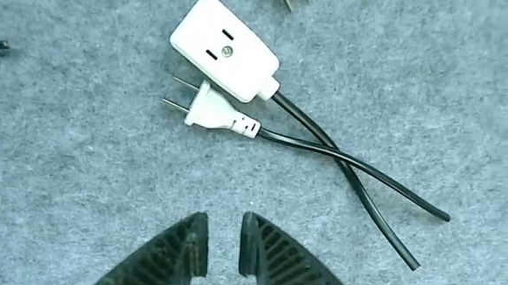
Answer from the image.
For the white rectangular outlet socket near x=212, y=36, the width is 3 cm.
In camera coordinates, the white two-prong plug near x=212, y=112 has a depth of 20 cm.
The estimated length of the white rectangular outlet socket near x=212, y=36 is 5 cm.
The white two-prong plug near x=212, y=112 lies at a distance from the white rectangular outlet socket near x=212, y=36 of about 4 cm.
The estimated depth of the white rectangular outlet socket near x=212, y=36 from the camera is 19 cm.
